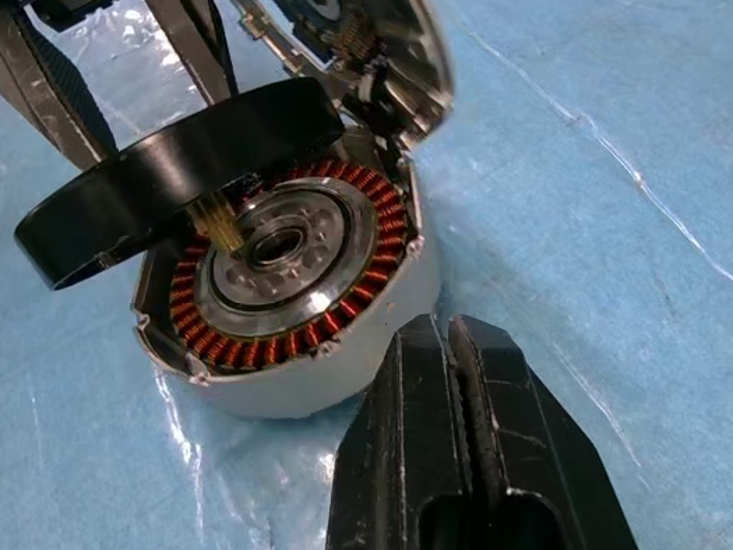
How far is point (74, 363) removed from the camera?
0.192m

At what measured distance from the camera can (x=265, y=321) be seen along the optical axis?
0.131m

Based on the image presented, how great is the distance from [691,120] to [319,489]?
180 mm

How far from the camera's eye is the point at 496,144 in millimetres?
209

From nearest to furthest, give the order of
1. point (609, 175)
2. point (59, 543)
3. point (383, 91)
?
1. point (383, 91)
2. point (59, 543)
3. point (609, 175)

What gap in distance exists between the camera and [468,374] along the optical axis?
0.076 metres

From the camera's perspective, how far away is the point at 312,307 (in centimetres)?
12.8

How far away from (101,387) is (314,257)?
0.099 metres

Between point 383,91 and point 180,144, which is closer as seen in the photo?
point 180,144

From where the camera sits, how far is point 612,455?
14.1 centimetres

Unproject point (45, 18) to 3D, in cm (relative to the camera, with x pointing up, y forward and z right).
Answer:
(7.1, 15.5, -8.9)

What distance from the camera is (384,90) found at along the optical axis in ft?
0.443

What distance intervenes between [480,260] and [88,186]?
0.385 feet

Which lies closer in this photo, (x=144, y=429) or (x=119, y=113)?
(x=144, y=429)

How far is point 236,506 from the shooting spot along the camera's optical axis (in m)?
0.153

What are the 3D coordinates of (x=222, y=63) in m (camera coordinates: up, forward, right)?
(0.054, 0.142, -0.037)

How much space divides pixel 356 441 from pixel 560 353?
106mm

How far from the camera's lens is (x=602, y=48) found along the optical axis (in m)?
0.228

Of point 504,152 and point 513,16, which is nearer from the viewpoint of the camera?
point 504,152

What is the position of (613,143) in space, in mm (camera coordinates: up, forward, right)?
(48, 198, 90)

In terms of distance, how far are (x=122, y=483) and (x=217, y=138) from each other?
110 millimetres

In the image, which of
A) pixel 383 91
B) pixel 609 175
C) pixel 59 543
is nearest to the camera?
pixel 383 91

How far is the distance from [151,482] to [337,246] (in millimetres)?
92
